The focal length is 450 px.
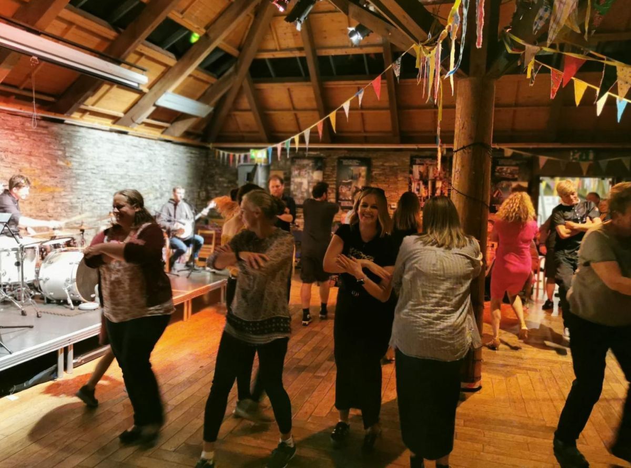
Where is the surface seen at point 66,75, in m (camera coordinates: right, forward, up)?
(-3.64, 6.54, 2.31)

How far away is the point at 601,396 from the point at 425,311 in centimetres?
245

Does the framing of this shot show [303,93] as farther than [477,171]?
Yes

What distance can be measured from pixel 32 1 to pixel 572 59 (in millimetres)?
5697

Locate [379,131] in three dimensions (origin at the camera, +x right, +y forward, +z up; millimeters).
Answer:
(1356, 9422, 2152)

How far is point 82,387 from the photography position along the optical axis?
304 centimetres

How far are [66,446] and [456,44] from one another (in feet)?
12.5

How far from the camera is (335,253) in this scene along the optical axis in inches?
95.9

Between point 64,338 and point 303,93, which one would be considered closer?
point 64,338

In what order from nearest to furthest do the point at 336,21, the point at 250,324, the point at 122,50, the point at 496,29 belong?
the point at 250,324
the point at 496,29
the point at 122,50
the point at 336,21

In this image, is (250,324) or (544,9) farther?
(544,9)

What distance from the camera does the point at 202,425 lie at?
285 cm

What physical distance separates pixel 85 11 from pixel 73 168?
95.3 inches

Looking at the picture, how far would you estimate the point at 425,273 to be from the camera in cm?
197

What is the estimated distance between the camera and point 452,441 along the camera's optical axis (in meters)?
2.08

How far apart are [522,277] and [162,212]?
5.26 meters

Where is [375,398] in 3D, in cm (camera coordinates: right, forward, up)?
(33, 248, -91)

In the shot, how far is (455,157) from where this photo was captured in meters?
3.44

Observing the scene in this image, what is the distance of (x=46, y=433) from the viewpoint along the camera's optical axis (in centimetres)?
272

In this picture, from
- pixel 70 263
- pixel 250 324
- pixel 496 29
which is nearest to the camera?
pixel 250 324

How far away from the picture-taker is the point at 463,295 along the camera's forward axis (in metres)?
2.03

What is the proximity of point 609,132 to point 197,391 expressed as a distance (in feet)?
27.6

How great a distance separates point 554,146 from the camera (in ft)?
27.5
